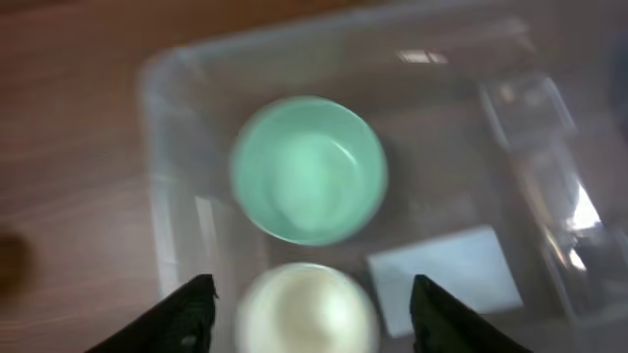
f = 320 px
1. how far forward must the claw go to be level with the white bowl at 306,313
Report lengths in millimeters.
74
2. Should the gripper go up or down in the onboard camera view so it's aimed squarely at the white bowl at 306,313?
down
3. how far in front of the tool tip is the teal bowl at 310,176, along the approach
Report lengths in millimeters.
198
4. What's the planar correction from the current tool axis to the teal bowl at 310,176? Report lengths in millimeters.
left: 4; down: 58
